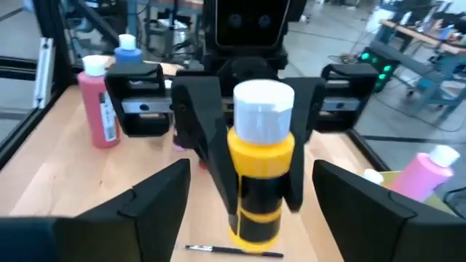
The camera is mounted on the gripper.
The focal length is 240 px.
If the camera were centred on the tall pink bottle @ column 103, row 121 and should pan to centre the white cap @ column 263, row 95, which pan direction would be an error, left or right?
left

Is a right pan the correct fix for the tall pink bottle @ column 103, row 121 being off-centre?
no

Compared with the small yellow black-banded bottle @ column 261, row 139, does the white cap @ column 263, row 95 have more room between it and the photo's bottom edge?
yes

If you swept your eyes down from the top edge of the picture, which of the white cap @ column 263, row 95 or the small yellow black-banded bottle @ column 261, row 139 would you come to first?
the white cap

